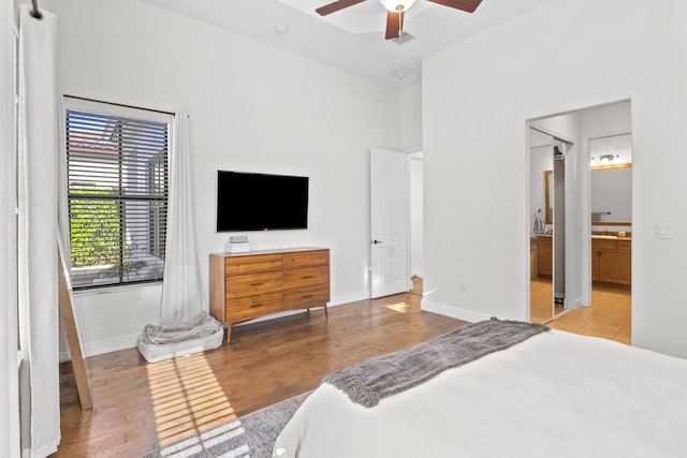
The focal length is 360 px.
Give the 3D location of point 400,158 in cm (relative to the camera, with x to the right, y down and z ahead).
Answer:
(92, -113, 573)

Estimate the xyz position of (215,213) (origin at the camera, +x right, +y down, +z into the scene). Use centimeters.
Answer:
(-142, -17, 396)

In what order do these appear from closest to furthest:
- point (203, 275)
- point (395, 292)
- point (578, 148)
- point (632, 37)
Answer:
point (632, 37) < point (203, 275) < point (578, 148) < point (395, 292)

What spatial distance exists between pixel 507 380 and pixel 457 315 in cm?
309

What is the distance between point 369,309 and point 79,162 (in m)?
3.59

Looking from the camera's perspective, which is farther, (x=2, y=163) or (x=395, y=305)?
(x=395, y=305)

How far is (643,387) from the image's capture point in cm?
138

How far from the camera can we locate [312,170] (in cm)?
481

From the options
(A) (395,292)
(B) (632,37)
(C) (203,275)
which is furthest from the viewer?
(A) (395,292)

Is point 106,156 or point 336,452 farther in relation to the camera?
point 106,156

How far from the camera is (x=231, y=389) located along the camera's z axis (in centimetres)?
263

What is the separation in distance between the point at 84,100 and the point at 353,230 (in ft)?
11.2

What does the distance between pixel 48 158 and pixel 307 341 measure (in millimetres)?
2598

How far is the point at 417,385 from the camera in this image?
1405 millimetres

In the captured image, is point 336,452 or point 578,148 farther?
point 578,148

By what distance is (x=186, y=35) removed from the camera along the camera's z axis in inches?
148

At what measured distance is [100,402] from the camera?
8.05 feet

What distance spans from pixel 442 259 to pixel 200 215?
9.68 feet

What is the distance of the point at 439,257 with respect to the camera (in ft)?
15.1

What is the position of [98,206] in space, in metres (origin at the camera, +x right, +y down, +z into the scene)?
(-2.24, -0.21, 3.27)

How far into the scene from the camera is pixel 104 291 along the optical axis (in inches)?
132

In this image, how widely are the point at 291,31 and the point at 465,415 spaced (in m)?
4.16

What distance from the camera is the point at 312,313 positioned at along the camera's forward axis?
4.66 meters
